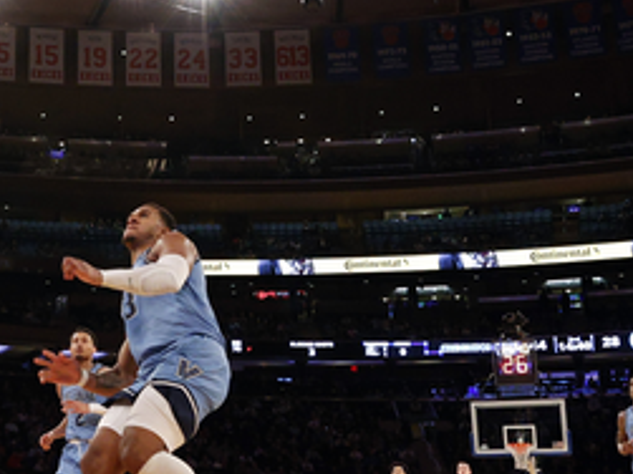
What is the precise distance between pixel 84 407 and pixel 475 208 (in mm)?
23562

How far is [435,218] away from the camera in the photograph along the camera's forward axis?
101 feet

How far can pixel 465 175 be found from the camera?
2876 cm

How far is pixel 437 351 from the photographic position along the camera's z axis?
30.1 metres

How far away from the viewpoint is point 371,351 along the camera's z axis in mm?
30290

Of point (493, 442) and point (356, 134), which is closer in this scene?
point (493, 442)

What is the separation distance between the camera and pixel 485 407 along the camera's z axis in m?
20.1

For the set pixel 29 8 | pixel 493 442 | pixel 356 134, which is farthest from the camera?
pixel 356 134

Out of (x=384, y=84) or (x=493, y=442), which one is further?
(x=384, y=84)

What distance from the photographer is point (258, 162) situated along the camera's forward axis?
3015 cm

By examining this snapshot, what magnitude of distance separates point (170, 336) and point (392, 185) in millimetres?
23654

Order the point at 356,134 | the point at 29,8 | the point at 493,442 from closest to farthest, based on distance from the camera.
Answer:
1. the point at 493,442
2. the point at 29,8
3. the point at 356,134

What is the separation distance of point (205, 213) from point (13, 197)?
4.81 m

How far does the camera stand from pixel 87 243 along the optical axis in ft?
96.1

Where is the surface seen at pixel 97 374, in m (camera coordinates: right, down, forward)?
(-1.05, 0.65, 5.84)

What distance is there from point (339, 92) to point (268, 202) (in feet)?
11.2

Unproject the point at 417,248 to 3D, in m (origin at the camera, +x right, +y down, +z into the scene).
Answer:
(2.37, 0.24, 29.71)

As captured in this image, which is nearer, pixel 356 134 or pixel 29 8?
pixel 29 8

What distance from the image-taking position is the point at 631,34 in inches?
1095

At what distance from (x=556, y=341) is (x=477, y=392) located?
2476 mm

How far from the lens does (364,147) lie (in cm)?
3073

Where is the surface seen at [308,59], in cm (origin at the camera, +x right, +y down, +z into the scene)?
(-19, -423, 2902)

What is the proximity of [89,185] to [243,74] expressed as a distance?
4.52m
